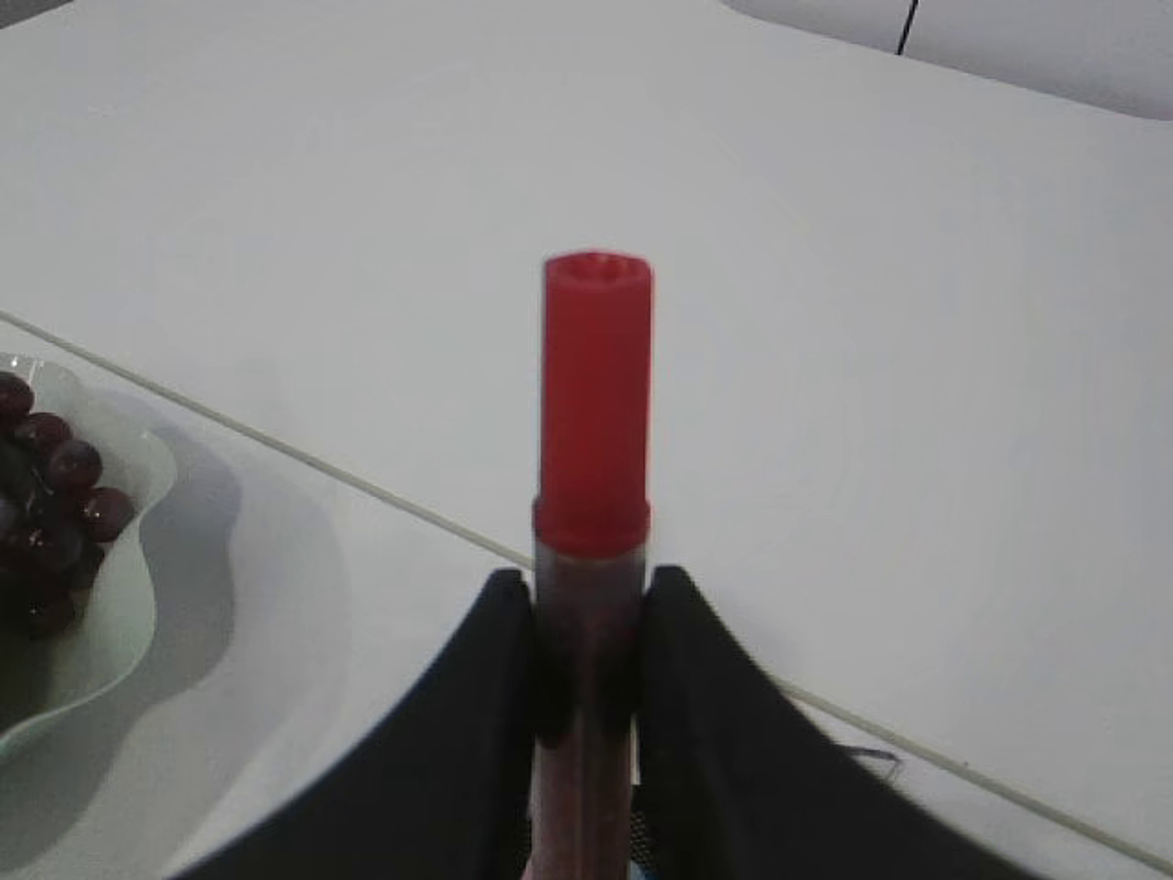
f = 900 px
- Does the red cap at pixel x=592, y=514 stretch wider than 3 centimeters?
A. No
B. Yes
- A
